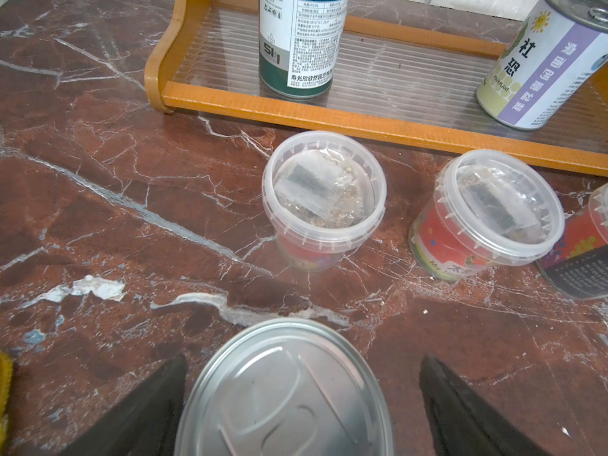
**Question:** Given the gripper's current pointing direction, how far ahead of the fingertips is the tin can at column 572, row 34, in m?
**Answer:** approximately 0.175 metres

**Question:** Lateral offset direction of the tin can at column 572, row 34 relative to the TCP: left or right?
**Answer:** right

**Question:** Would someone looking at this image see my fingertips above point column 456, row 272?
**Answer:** no

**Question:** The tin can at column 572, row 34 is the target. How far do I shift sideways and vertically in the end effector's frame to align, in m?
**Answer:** 0.208 metres right; 0.123 metres up

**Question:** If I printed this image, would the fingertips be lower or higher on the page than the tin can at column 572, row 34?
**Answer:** lower

